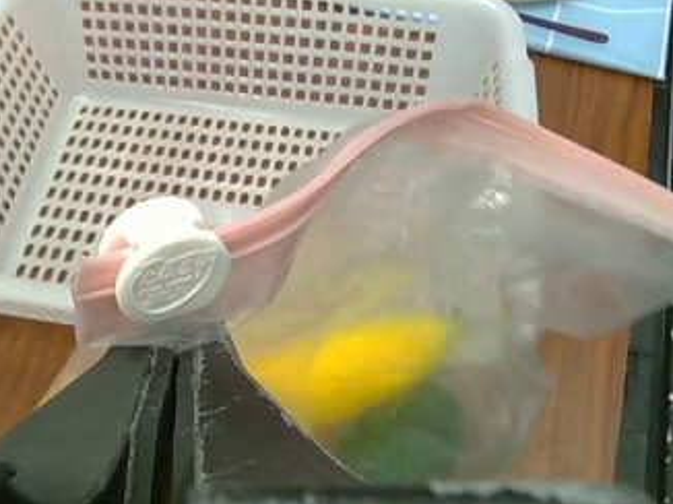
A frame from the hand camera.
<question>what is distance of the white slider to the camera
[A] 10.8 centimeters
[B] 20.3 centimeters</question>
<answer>[A]</answer>
